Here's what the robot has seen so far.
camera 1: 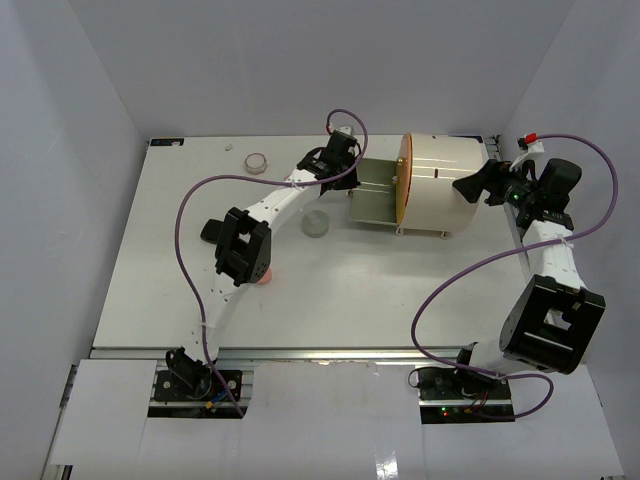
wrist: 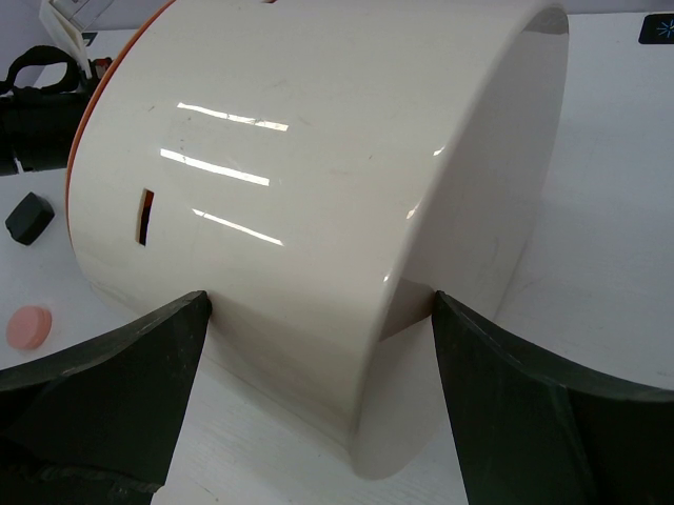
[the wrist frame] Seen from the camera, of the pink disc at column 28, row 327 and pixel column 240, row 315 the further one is the pink disc at column 28, row 327.
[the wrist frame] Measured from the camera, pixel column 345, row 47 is 0.14 m away.
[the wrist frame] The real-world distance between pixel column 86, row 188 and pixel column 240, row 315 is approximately 0.09 m.
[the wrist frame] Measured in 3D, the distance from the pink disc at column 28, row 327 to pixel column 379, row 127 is 0.58 m.
